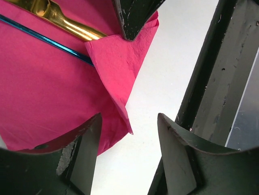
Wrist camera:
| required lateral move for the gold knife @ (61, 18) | Left. |
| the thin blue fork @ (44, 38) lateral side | Left. |
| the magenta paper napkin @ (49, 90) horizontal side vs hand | Left. |
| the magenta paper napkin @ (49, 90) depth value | 15.1 cm. |
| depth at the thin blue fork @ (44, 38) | 14.2 cm. |
